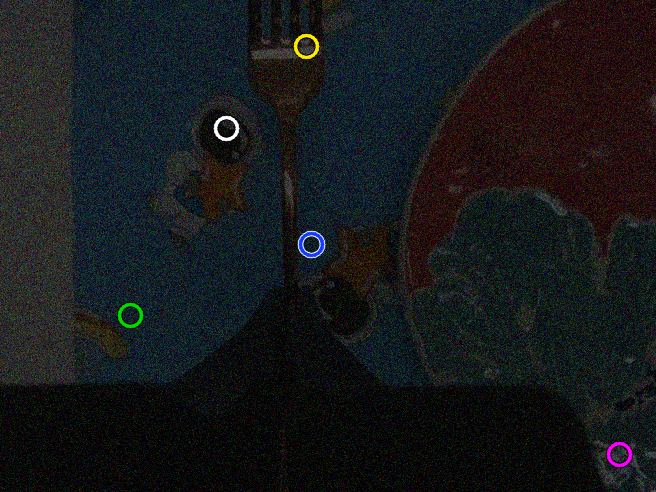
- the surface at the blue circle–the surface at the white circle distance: 0.068 metres
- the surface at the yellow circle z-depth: 0.153 metres
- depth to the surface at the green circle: 0.252 metres
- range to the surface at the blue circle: 0.224 metres
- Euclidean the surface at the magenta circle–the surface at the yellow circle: 0.190 metres
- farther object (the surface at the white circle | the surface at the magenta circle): the surface at the white circle
